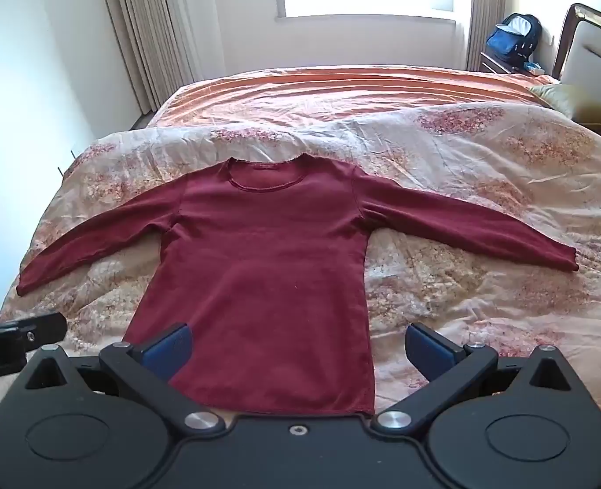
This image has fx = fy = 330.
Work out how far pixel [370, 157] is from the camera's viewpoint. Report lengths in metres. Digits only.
0.749
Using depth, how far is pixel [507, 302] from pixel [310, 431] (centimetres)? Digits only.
53.3
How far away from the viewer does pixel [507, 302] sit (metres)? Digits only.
0.458
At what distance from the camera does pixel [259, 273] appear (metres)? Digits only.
0.551
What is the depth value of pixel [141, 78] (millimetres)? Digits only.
2336
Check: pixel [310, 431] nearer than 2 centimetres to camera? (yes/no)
no
